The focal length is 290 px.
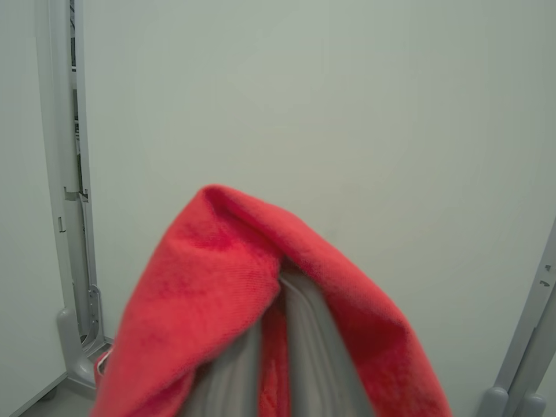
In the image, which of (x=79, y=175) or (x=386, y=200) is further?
(x=79, y=175)

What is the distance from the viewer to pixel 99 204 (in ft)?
2.24

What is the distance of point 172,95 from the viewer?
0.56m

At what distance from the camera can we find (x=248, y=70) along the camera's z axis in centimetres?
51.9

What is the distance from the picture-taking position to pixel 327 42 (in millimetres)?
478

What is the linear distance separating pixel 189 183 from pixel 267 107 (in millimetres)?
236

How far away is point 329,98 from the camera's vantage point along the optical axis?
0.51m

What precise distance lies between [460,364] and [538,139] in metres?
0.44

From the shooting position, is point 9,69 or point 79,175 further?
point 79,175

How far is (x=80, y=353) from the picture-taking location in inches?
25.49

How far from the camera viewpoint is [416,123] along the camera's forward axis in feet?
1.61

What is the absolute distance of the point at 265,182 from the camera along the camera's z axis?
576 millimetres

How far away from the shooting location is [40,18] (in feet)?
1.54

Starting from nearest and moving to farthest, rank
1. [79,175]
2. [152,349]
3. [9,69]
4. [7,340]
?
[152,349] < [9,69] < [7,340] < [79,175]

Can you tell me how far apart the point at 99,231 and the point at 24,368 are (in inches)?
12.80

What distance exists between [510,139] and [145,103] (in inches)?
26.66

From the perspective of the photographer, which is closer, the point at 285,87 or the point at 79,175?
the point at 285,87

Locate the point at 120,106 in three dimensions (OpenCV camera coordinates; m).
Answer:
(-0.343, -0.221, 0.594)

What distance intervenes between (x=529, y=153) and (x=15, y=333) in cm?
99.1

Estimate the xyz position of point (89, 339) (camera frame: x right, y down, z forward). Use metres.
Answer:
(-0.526, 0.366, 0.754)

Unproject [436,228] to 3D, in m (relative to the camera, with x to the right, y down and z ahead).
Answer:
(0.288, 0.037, 0.528)

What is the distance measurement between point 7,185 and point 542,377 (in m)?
1.06

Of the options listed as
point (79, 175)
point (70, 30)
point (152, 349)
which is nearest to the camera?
point (152, 349)
